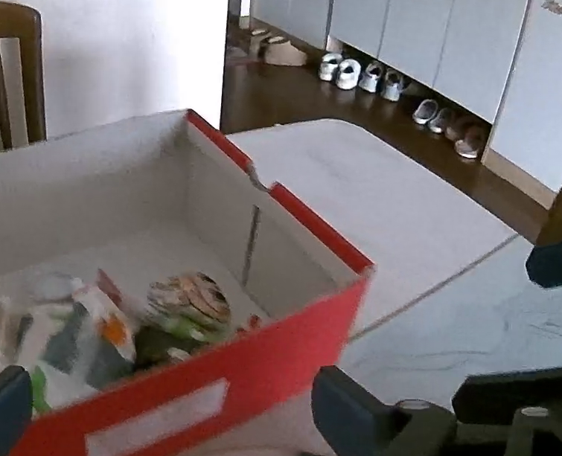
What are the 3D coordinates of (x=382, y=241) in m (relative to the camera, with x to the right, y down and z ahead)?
(0.088, 0.011, 0.474)

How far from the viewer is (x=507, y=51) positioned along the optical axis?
182.2cm

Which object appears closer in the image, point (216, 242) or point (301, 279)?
point (301, 279)

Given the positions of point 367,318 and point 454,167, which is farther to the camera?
point 454,167

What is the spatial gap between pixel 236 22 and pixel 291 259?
2649mm

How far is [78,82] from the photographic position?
104.0cm

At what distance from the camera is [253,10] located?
2792mm

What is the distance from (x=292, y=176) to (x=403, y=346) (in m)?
0.208

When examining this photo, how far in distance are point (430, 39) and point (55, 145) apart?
1.996 m

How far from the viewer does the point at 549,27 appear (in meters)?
1.655

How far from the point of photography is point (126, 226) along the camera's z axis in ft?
1.380

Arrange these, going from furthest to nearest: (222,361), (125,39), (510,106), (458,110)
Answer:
(458,110) → (510,106) → (125,39) → (222,361)

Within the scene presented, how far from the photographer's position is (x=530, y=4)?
167.5 centimetres

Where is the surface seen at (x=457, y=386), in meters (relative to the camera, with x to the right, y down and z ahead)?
(0.126, 0.107, 0.365)

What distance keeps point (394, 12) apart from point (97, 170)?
2048 mm

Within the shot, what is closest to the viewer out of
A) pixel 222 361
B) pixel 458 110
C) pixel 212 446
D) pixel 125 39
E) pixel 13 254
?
pixel 222 361

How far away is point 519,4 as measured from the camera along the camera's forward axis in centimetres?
171.2

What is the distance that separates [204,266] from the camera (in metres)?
0.409

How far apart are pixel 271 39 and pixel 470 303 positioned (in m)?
2.308

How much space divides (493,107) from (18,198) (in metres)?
1.925

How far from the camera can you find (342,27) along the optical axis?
2.392m

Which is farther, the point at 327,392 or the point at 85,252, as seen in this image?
the point at 85,252

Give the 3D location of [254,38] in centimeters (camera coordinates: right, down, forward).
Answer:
(-10.3, -88.4, 250.8)
